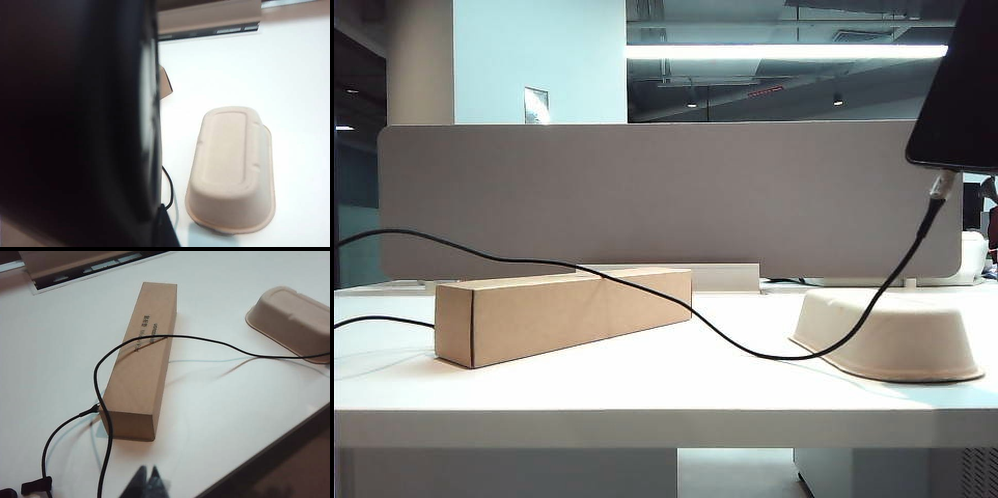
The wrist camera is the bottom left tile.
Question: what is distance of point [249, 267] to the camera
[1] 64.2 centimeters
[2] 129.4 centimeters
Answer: 1

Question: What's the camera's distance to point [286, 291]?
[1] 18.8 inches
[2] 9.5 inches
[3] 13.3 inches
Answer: 1

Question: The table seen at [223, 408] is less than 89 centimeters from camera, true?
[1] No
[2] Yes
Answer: 2

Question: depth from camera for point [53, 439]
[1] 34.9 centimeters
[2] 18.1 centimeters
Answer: 1

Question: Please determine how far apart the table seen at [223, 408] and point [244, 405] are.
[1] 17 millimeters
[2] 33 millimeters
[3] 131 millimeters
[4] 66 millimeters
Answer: 2

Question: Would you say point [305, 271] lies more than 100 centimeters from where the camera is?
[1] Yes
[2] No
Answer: 2

